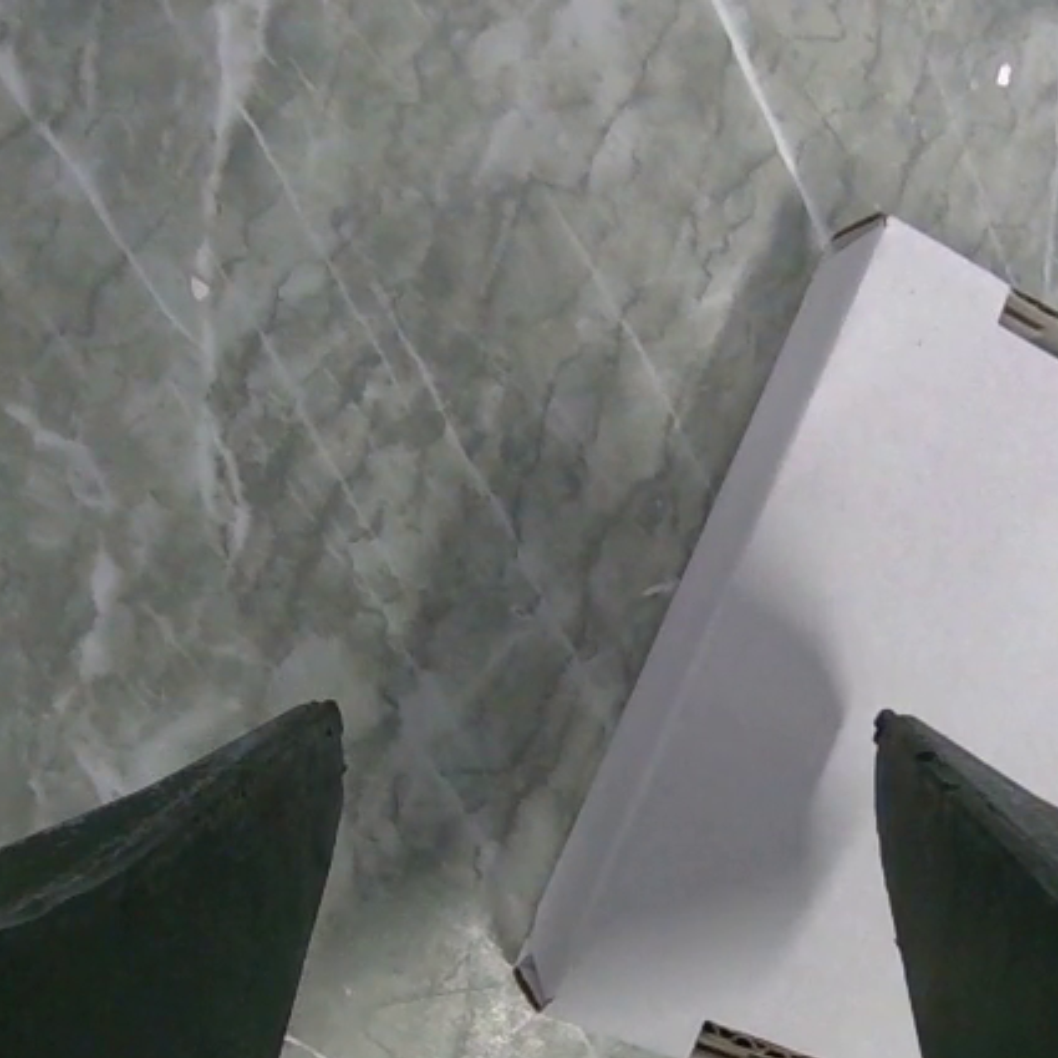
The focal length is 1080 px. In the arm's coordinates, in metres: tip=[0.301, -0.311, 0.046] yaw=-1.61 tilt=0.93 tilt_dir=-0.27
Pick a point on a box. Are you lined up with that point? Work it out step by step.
Box: pixel (972, 561)
Spot straight below the gripper: (554, 709)
Offset right in the picture ≈ 0.060 m
Offset up in the picture ≈ 0.025 m
Picture right, in the arm's axes = (cos(yaw), sin(yaw)) = (cos(-1.61), sin(-1.61)) = (-0.039, -0.999)
Picture up, in the arm's axes = (-sin(yaw), cos(yaw)) = (0.999, -0.039)
Move = offset right * picture right + offset up * picture up = 0.060 * (-0.039, -0.999) + 0.025 * (0.999, -0.039) = (0.023, -0.061) m
Target = tip + move = (0.301, -0.311) + (0.023, -0.061) = (0.324, -0.372) m
Length of the move = sqrt(0.023^2 + (-0.061)^2) = 0.065 m
Lined up (within 0.02 m)? 0.065 >= 0.02, so no
